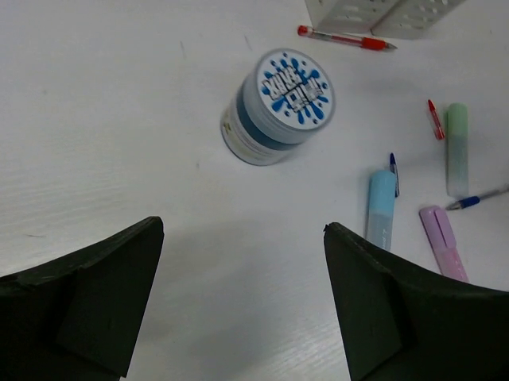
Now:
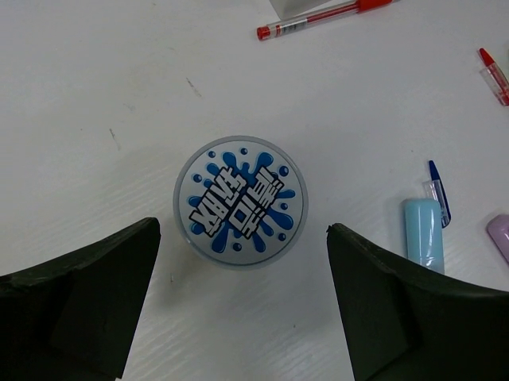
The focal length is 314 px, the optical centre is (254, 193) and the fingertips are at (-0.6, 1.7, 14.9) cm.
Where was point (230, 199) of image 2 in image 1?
[289, 85]
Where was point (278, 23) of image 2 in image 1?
[314, 28]
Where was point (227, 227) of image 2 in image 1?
[283, 100]
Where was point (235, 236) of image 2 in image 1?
[287, 107]
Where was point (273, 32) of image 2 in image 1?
[309, 33]
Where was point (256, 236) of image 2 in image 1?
[300, 113]
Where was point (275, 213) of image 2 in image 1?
[314, 106]
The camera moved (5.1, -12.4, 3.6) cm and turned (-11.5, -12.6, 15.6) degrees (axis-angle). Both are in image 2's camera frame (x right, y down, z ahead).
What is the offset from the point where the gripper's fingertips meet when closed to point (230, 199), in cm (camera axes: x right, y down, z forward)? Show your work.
In image 1: (289, 85)
Lens distortion: small
With the camera's turn undone = (289, 85) rotated by (11.5, 12.6, -15.6) degrees = (324, -14)
Disparity in y = -14 − 199 = -213 px
Pixels from centre = -14 − 193 = -207 px
Depth = (focal length × move down − pixels from centre × move ahead) / disparity = (314 × (-12.4) − (-207) × 3.6) / (-213) = (-3893.6 − (-745.2)) / (-213) = -3148.4 / (-213) = 14.8 cm
Right of the camera = (x − centre x) × depth / focal length = (230 − 254) × 14.8 / 314 = -1.1 cm
Down from the camera = (y − centre y) × depth / focal length = (199 − 193) × 14.8 / 314 = 0.3 cm
From the fingertips = (right, down, depth) − fingertips = (-1.1, 0.3, 14.8) − (-0.6, 1.7, 14.9) = (-0.5, -1.4, -0.1) cm
Between the fingers? maybe
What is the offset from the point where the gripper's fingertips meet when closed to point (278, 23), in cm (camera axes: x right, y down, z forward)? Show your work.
In image 1: (314, 28)
Lens distortion: small
With the camera's turn undone = (314, 28) rotated by (11.5, 12.6, -15.6) degrees = (336, -100)
Disparity in y = -100 − 23 = -123 px
Pixels from centre = -100 − 193 = -293 px
Depth = (focal length × move down − pixels from centre × move ahead) / disparity = (314 × (-12.4) − (-293) × 3.6) / (-123) = (-3893.6 − (-1054.8)) / (-123) = -2838.8 / (-123) = 23.1 cm
Right of the camera ≈ 1.8 cm
Down from the camera ≈ -12.7 cm
From the fingertips = (right, down, depth) − fingertips = (1.8, -12.7, 23.1) − (-0.6, 1.7, 14.9) = (2.4, -14.4, 8.2) cm
Between the fingers? no
